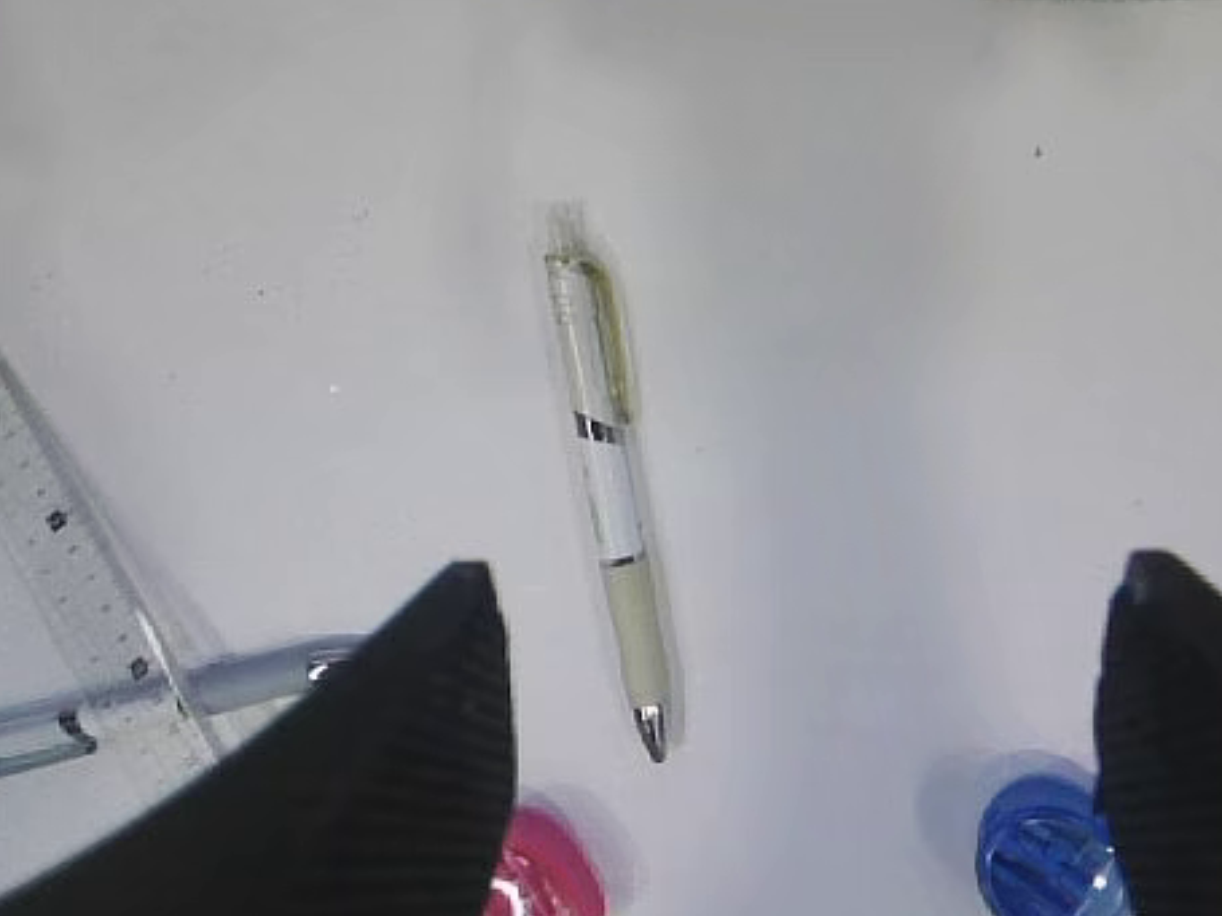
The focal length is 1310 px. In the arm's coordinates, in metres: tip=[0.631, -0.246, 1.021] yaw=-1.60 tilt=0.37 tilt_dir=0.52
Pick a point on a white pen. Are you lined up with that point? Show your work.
White pen: pixel (592, 334)
Going straight down, the gripper lands at: (950, 319)
Gap right in the image ~ -0.096 m
Gap up in the image ~ -0.005 m
Image right, in the arm's axes = (cos(yaw), sin(yaw)) = (cos(-1.60), sin(-1.60)) = (-0.029, -1.000)
Image up, in the arm's axes = (-sin(yaw), cos(yaw)) = (1.000, -0.029)
Move = gap right * image right + gap up * image up = -0.096 * (-0.029, -1.000) + (-0.005) * (1.000, -0.029) = (-0.002, 0.096) m
Goal = tip + move = (0.631, -0.246) + (-0.002, 0.096) = (0.629, -0.150) m
Length of the move = sqrt((-0.002)**2 + 0.096**2) = 0.096 m
Lined up (within 0.02 m)? 0.096 >= 0.02, so no
